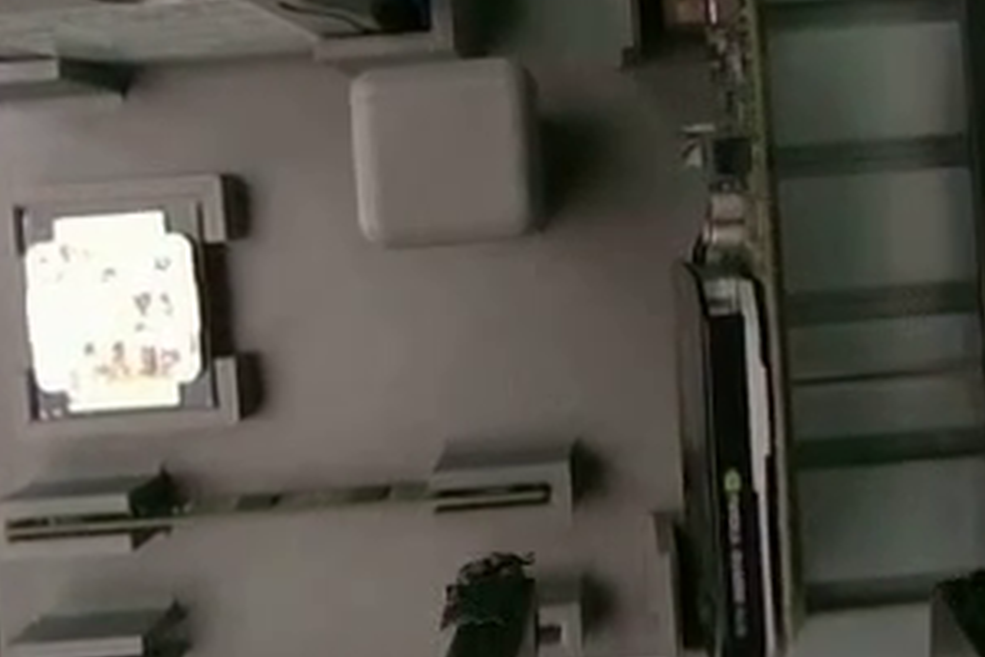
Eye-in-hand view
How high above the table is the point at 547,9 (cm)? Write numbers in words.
Zero centimetres
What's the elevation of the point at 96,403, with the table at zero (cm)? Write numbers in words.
Two centimetres
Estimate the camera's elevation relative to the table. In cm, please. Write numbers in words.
Thirty-five centimetres
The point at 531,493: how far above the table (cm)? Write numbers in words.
Three centimetres
